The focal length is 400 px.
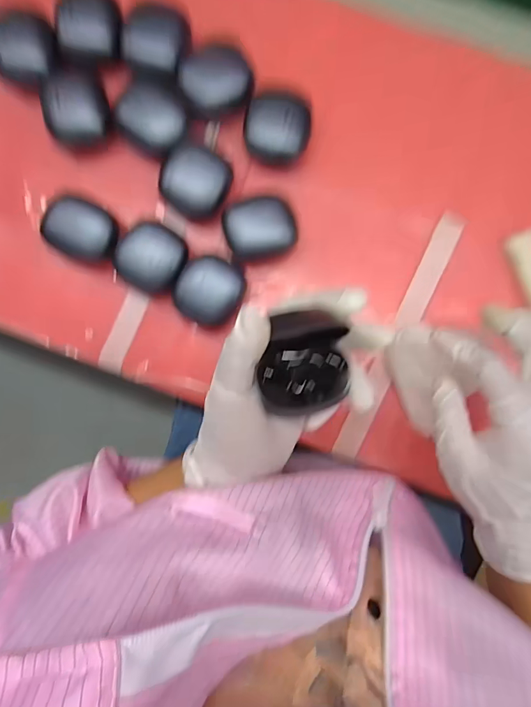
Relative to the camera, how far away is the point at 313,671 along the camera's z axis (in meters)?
0.195

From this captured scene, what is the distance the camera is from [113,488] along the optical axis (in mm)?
271

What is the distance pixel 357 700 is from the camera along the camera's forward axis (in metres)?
0.181

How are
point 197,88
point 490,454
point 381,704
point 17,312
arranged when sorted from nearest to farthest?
point 381,704
point 490,454
point 197,88
point 17,312

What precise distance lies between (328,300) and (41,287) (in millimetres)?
252

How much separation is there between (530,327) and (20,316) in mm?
380

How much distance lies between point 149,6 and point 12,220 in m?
0.201

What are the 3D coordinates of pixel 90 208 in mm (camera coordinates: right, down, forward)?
(-135, -113, 319)

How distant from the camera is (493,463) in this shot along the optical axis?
232mm

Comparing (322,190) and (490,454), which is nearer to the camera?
(490,454)

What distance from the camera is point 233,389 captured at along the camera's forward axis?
0.677ft

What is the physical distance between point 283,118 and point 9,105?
8.63 inches

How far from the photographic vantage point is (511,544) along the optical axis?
241mm

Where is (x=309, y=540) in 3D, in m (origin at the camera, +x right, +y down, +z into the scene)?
(0.026, 0.110, 0.230)

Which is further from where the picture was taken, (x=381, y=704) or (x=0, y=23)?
(x=0, y=23)

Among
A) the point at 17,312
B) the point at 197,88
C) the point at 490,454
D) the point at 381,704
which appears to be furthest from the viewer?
the point at 17,312

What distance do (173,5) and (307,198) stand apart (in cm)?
18.0

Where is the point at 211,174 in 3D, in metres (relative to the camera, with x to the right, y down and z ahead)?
(-0.041, -0.135, 0.310)

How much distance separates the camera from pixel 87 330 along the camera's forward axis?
337mm

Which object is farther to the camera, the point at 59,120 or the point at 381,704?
the point at 59,120

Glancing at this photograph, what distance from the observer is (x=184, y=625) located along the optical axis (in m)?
0.147

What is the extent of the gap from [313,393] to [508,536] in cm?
15.1

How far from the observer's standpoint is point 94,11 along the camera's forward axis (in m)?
0.316
